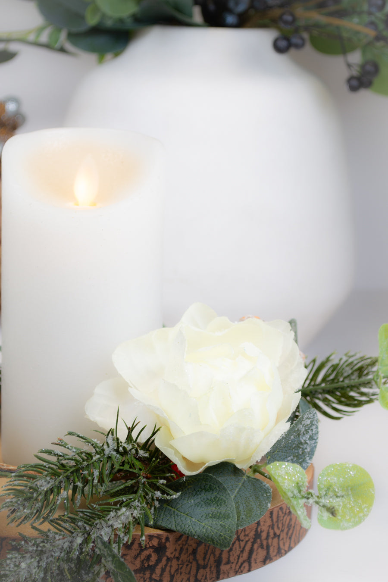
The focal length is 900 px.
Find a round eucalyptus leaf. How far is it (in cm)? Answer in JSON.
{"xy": [291, 487], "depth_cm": 36.8}
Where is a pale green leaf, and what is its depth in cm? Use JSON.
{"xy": [345, 495], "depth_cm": 37.2}
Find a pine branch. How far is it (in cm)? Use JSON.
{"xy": [341, 384], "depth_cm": 47.6}
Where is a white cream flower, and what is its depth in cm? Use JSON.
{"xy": [206, 389], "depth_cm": 39.0}
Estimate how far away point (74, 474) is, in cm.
37.4
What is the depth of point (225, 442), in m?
0.374
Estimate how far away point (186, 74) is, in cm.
63.6
